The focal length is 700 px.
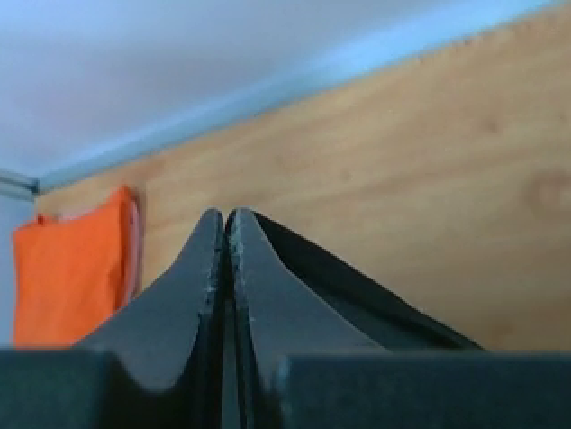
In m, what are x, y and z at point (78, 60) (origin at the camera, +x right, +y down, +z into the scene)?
(-0.212, -0.157, 0.690)

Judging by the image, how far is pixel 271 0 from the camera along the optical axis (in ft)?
1.959

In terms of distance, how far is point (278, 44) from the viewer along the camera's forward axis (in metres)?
0.674

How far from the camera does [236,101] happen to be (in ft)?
2.587

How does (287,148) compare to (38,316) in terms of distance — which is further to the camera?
(38,316)

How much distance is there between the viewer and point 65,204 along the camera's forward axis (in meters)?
0.985

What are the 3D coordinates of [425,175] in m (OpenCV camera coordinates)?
(0.123, -0.036, 0.629)

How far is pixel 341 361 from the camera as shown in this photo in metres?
0.035

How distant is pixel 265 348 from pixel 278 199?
65.5cm

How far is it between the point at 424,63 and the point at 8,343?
72.7 cm

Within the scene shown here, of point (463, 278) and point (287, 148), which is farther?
point (287, 148)

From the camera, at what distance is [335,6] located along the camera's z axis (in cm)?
61.1

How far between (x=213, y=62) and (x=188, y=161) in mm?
164

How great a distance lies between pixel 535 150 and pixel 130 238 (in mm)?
481

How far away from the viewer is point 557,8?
0.577m

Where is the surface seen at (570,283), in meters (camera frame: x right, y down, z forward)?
(0.209, 0.050, 0.539)

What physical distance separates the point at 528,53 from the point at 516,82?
0.026 m

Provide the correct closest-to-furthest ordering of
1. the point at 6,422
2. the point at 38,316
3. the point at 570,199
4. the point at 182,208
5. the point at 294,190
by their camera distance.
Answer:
the point at 6,422, the point at 570,199, the point at 294,190, the point at 182,208, the point at 38,316

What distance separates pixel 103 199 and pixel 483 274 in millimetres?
537

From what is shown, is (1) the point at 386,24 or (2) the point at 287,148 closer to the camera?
(1) the point at 386,24

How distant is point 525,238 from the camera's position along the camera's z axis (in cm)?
56.6

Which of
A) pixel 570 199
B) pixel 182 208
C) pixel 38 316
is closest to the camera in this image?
pixel 570 199

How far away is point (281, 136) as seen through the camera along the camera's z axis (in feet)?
2.442
